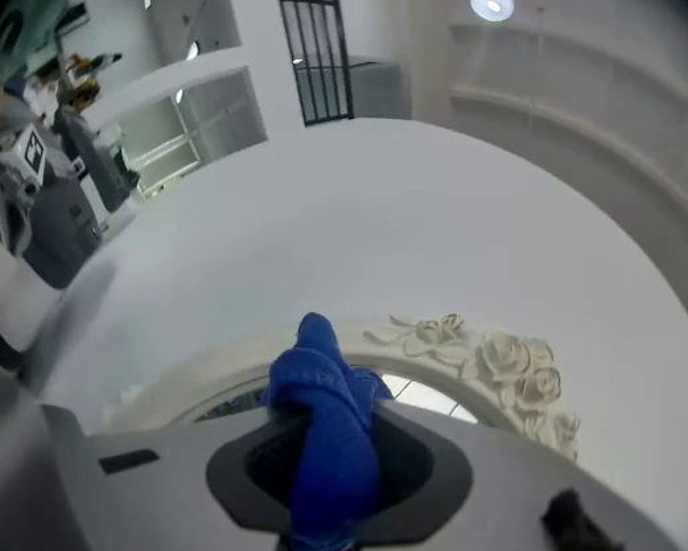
Operator: Guess how far point (272, 139) is from the lens. Measure in cm. Roughly is fine.
Robot: Around 180 cm.
Operator: depth of point (289, 301)
Measure in cm. Roughly is fine.
Robot: Around 30 cm.
Operator: camera to point (243, 260) distance pls
Measure in cm. Roughly is fine.
Robot: Around 39 cm.
Operator: From this vantage point, how far off is point (378, 365), in cm? Roughly is fine.
Robot: Around 20 cm.
Operator: Roughly how far is point (378, 365) from point (272, 139) in the actual scene, in cm? Roughly is fine.
Robot: Around 232 cm.
Operator: ok so point (321, 213) and point (267, 250), which one is further away from the camera in this shot
Robot: Point (321, 213).
